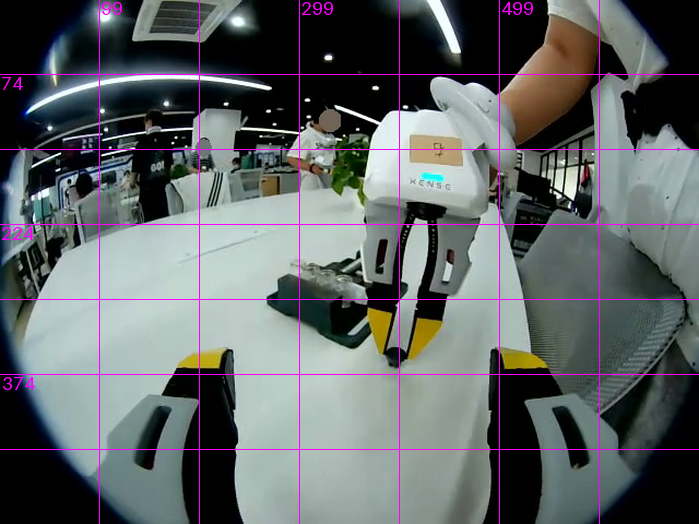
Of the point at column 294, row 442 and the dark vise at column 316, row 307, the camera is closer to the point at column 294, row 442.
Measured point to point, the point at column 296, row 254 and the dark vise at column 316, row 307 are 24 cm apart.
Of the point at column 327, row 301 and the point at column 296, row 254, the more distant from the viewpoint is the point at column 296, row 254.
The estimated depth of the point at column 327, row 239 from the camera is 54 cm.
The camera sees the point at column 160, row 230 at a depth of 57 cm.
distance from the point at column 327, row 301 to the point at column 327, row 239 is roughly 34 cm
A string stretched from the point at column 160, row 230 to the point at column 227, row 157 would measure 563 cm.
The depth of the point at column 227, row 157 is 489 cm.
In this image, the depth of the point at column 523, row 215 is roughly 232 cm.
